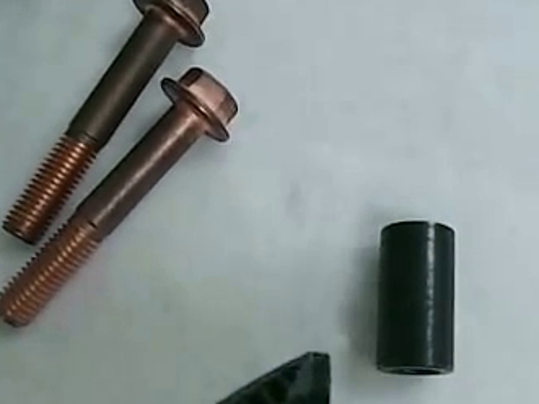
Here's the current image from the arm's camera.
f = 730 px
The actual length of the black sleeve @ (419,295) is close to 3 centimeters.
